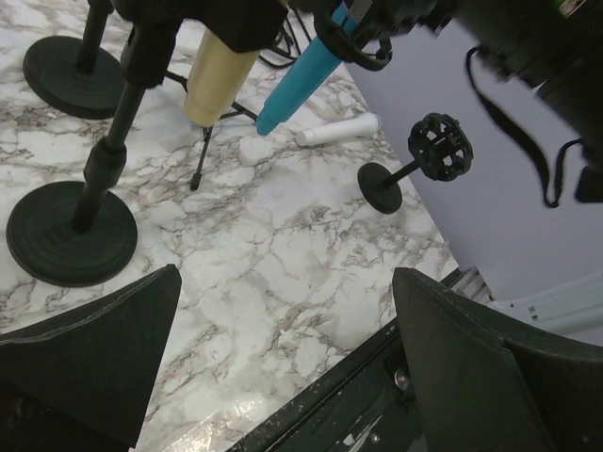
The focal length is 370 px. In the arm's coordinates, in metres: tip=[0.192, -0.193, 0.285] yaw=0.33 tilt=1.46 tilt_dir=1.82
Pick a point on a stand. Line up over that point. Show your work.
Stand: at (73, 75)
Going straight down, the gripper lands at: (122, 380)
Offset right in the picture ≈ -0.135 m
Offset up in the picture ≈ 0.307 m
Picture right, in the arm's axes = (cos(yaw), sin(yaw)) = (cos(0.33), sin(0.33)) = (0.946, 0.324)
Picture up, in the arm's axes = (-sin(yaw), cos(yaw)) = (-0.324, 0.946)
Move = offset right · picture right + offset up · picture up = -0.135 · (0.946, 0.324) + 0.307 · (-0.324, 0.946) = (-0.227, 0.247) m
Target = tip + move = (0.192, -0.193) + (-0.227, 0.247) = (-0.035, 0.054) m
Length of the move = √((-0.227)² + 0.247²) = 0.335 m
Lined up to begin with (within 0.02 m)? 0.335 ≥ 0.02, so no
